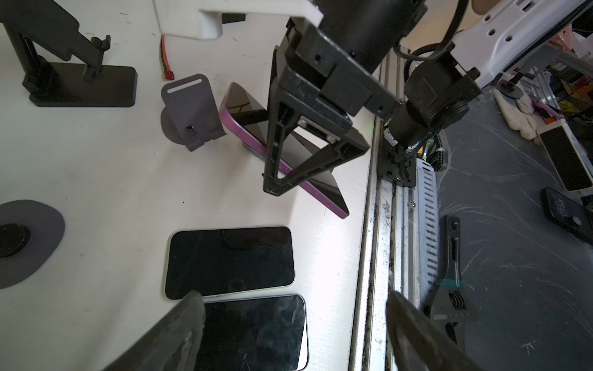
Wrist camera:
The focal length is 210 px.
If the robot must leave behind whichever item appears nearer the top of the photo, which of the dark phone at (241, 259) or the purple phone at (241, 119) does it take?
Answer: The dark phone.
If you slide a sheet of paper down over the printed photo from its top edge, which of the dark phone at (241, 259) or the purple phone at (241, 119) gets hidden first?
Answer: The purple phone.
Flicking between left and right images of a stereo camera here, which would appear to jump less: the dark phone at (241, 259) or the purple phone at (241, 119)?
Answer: The dark phone.
